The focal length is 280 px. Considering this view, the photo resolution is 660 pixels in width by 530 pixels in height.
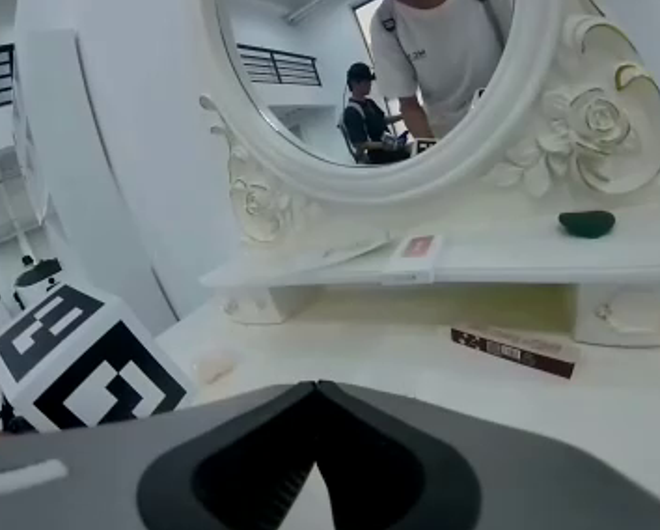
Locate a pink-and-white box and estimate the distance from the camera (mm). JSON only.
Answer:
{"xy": [418, 252], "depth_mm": 281}

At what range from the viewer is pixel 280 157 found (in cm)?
42.1

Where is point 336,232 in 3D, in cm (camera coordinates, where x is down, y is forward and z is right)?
(-5.2, 44.2, 1.0)

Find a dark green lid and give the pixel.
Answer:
[586,224]

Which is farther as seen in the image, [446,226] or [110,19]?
[110,19]

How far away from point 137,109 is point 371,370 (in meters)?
0.934

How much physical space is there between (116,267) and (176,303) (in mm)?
275

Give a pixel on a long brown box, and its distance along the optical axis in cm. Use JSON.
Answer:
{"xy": [515, 351], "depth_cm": 23.1}

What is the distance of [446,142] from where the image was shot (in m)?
0.295

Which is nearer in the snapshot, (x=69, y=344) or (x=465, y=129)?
(x=69, y=344)

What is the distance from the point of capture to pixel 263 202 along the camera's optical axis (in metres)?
0.481

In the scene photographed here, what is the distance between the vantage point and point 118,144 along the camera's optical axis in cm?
81.5

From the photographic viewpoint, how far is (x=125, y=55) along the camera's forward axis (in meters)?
0.597

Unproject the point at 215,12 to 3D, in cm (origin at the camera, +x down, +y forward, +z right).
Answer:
(-44.4, 36.4, -20.2)

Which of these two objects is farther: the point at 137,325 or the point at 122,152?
the point at 122,152

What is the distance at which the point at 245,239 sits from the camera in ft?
1.859

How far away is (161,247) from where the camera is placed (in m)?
0.922

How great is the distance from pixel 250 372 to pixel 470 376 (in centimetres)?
26.3

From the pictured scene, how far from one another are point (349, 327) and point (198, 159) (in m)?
0.534

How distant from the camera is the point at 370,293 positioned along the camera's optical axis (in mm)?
453
